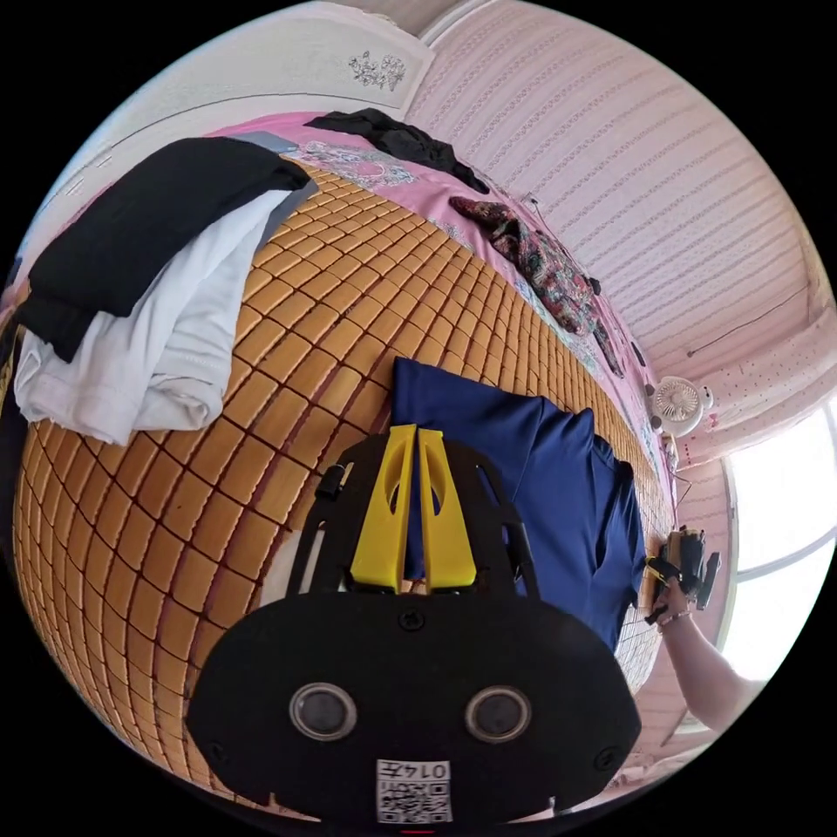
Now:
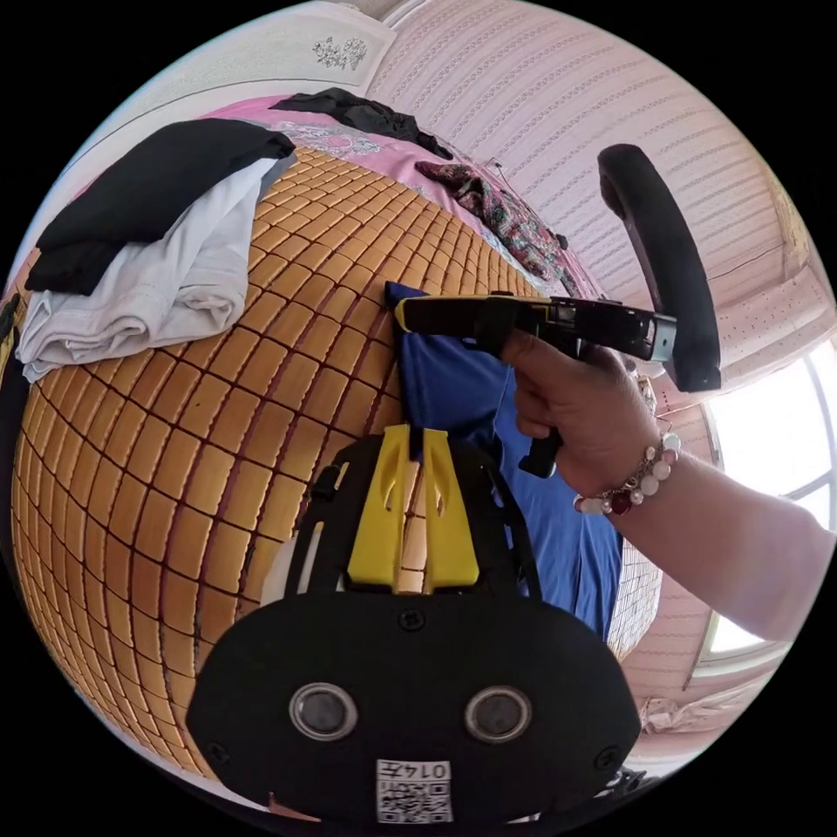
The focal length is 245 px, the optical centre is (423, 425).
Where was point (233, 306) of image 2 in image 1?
[208, 408]
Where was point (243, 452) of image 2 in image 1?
[227, 563]
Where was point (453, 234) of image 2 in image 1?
[484, 288]
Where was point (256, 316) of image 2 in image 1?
[243, 404]
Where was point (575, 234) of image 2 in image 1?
[608, 277]
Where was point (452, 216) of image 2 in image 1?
[484, 264]
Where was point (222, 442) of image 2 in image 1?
[206, 550]
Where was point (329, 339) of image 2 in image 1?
[323, 440]
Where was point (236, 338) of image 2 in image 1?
[220, 430]
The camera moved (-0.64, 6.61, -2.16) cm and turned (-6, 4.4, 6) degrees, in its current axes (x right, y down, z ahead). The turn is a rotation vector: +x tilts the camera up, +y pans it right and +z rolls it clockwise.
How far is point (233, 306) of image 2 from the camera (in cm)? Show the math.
Match in image 1: (208, 408)
Lens distortion: too large to triangulate
Estimated depth ~ 11.3 cm
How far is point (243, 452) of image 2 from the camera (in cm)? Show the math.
Match in image 1: (227, 563)
Lens distortion: too large to triangulate
Estimated depth ~ 12.4 cm
